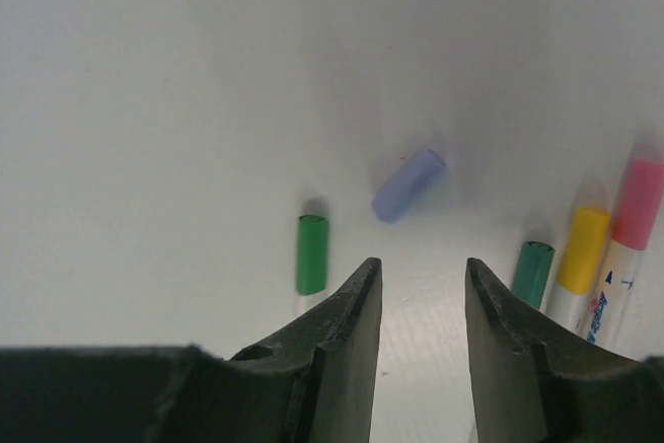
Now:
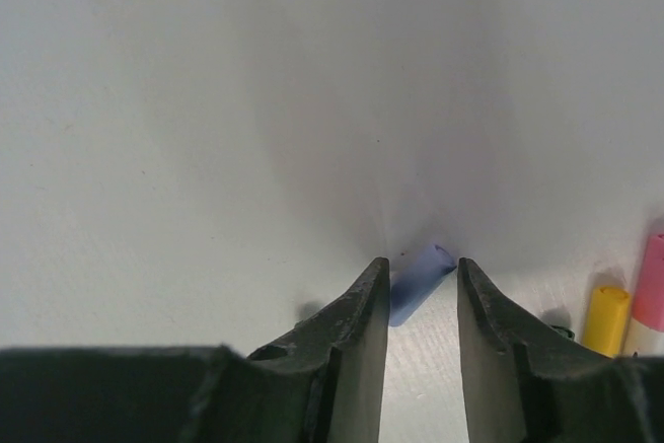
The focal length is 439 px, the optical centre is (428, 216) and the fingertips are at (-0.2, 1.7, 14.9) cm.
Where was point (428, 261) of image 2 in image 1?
[421, 164]
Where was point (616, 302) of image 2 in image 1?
[598, 221]
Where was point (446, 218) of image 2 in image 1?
[442, 125]
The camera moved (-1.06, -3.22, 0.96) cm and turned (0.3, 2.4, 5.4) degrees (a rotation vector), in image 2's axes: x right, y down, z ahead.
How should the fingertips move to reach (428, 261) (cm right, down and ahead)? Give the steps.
Match in image 1: (421, 164)
Lens distortion: small
Without the rotation = (421, 164) rotated by (-0.3, -2.4, -5.4) degrees = (398, 168)
Shift in y = 168 - 261 = -93 px
Pixels from centre = 168 - 216 = -48 px
Depth = (focal length · move down - pixels from centre · move ahead) / shift = (439 · (-3.22) - (-48) · 0.96) / (-93) = (-1413.58 - (-46.08)) / (-93) = -1367.5 / (-93) = 14.7 cm
Right of the camera = (x - centre x) · depth / focal length = (428 - 428) · 14.7 / 439 = 0.0 cm
Down from the camera = (y - centre y) · depth / focal length = (261 - 216) · 14.7 / 439 = 1.5 cm
Offset = (right, down, depth) - fingertips = (0.0, 1.5, 14.7) - (-0.2, 1.7, 14.9) = (0.2, -0.2, -0.2) cm
Would closing now pinch that exact spot? yes
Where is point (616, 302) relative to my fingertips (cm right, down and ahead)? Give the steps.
Match in image 1: (598, 221)
Lens distortion: small
Without the rotation = (598, 221) rotated by (-0.3, -2.4, -5.4) degrees = (577, 208)
Shift in y = 208 - 302 = -94 px
Pixels from centre = 208 - 216 = -8 px
Depth = (focal length · move down - pixels from centre · move ahead) / shift = (439 · (-3.22) - (-8) · 0.96) / (-94) = (-1413.58 - (-7.68)) / (-94) = -1405.9 / (-94) = 15.0 cm
Right of the camera = (x - centre x) · depth / focal length = (616 - 428) · 15.0 / 439 = 6.4 cm
Down from the camera = (y - centre y) · depth / focal length = (302 - 216) · 15.0 / 439 = 2.9 cm
Offset = (right, down, depth) - fingertips = (6.4, 2.9, 15.0) - (-0.2, 1.7, 14.9) = (6.6, 1.2, 0.1) cm
Would closing now pinch that exact spot? no
